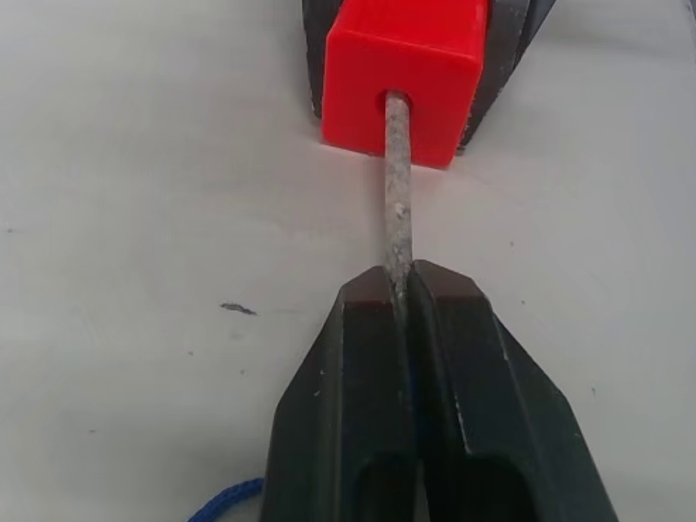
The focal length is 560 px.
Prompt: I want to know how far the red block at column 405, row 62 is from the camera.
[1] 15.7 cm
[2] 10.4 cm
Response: [2] 10.4 cm

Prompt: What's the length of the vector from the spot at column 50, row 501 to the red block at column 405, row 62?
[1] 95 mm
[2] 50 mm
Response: [1] 95 mm

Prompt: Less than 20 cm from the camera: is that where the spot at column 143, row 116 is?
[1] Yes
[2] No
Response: [1] Yes

